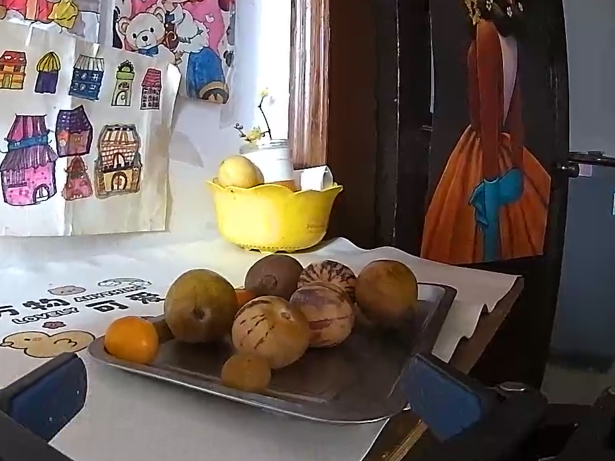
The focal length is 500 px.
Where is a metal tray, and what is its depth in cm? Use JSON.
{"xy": [373, 381], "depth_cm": 28.3}
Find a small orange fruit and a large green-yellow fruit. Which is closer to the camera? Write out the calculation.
Small orange fruit: pixel (246, 372), depth ≈ 26.0 cm
Large green-yellow fruit: pixel (202, 306), depth ≈ 32.9 cm
Depths: 26.0 < 32.9
Answer: small orange fruit
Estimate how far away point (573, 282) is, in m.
1.591
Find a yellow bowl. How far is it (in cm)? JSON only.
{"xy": [274, 214], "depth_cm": 69.2}
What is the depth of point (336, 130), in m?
0.849
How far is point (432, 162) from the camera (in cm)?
104.6
